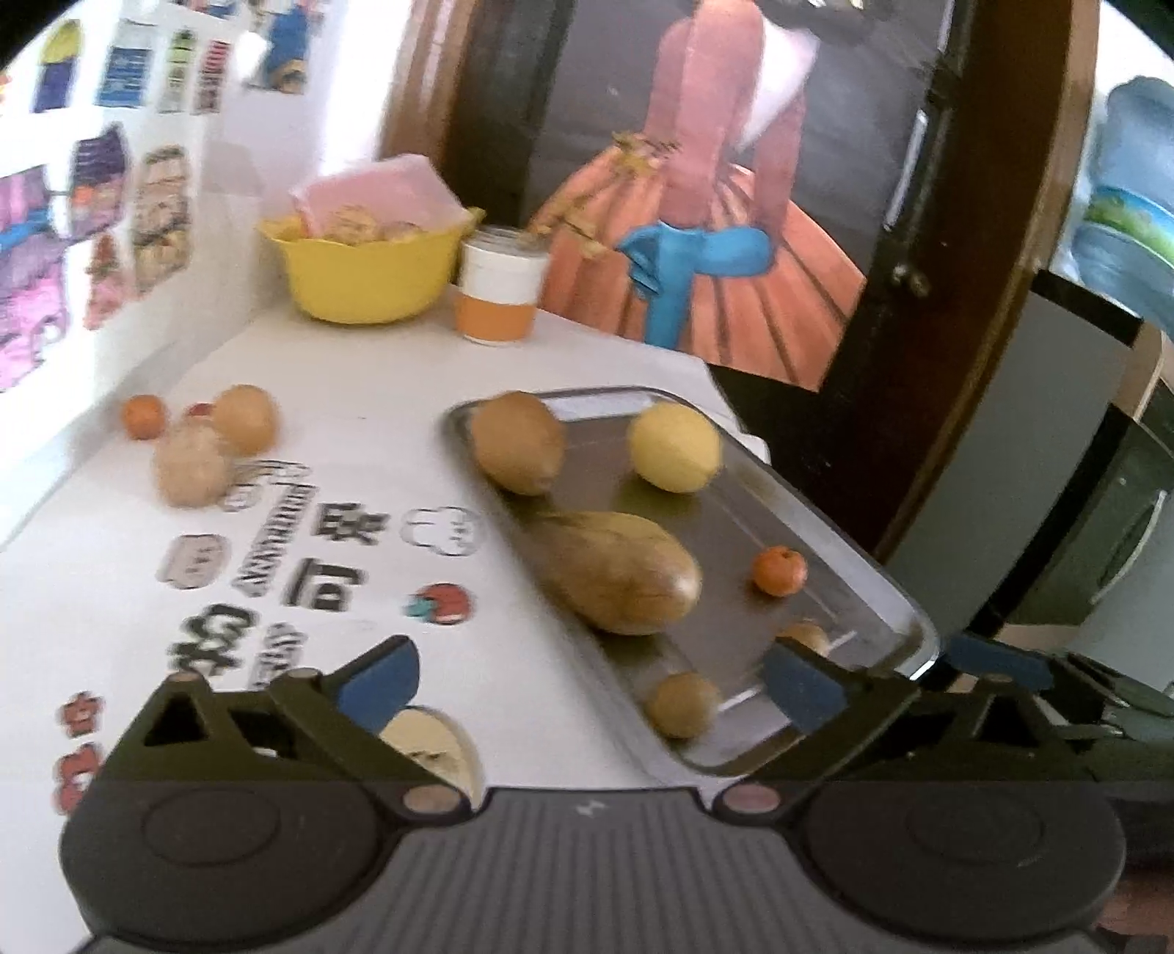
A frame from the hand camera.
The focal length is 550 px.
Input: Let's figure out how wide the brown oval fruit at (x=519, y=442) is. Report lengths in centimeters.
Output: 5.3 centimeters
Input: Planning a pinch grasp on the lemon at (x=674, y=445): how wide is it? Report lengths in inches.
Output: 2.3 inches
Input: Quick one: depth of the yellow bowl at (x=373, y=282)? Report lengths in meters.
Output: 0.425 meters
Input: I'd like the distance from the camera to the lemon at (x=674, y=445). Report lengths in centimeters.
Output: 32.6 centimeters
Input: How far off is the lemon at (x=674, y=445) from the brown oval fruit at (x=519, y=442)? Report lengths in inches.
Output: 3.7 inches
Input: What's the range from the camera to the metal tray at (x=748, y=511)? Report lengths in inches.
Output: 14.0 inches
